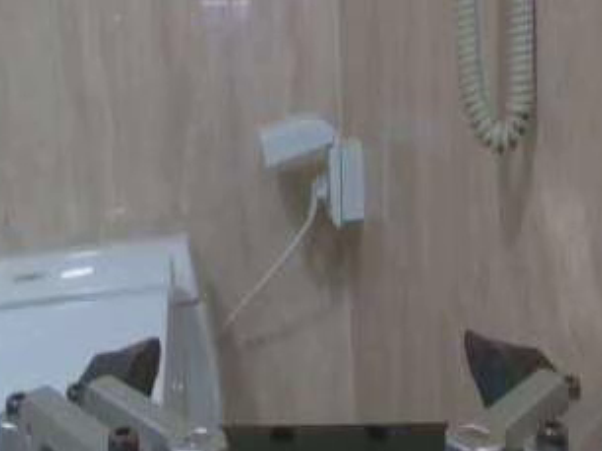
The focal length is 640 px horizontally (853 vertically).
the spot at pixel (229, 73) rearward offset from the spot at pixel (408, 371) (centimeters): 23
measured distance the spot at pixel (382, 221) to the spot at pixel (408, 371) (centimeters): 16
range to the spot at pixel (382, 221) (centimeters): 89
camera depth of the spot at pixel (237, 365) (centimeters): 107
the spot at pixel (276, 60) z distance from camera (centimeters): 105
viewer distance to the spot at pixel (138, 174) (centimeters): 104
